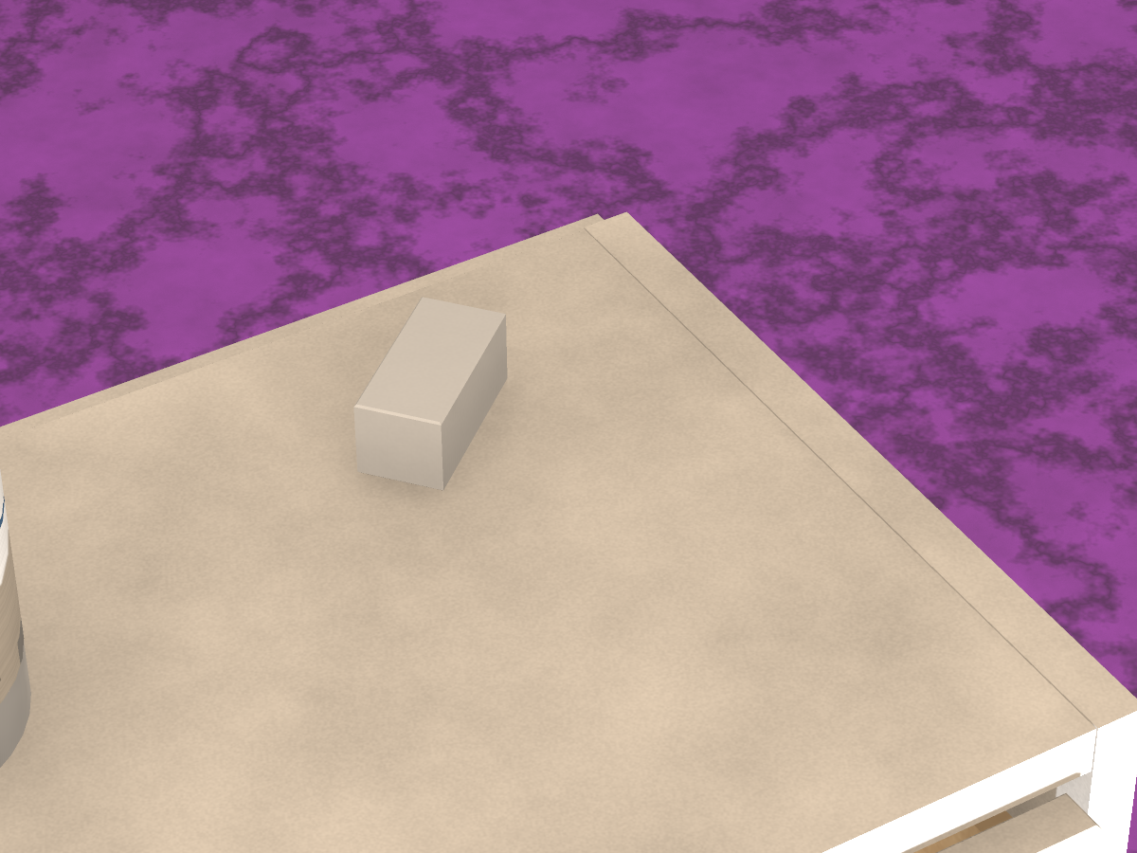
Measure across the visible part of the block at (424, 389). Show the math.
Real size ≈ 2.6 cm
Opposite edges: (381, 364), (481, 421)
Apparent size = sqrt((481 - 381)^2 + (421 - 364)^2) = 115 px
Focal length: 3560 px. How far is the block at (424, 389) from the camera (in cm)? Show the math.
Depth = focal length * real size / apparent size = 3560 * 2.6 / 115 = 80.5 cm
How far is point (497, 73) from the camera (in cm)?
310.2
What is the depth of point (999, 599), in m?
0.734
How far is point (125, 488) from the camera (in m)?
0.765
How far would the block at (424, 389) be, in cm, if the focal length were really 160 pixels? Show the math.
Depth = focal length * real size / apparent size = 160 * 2.6 / 115 = 3.6 cm
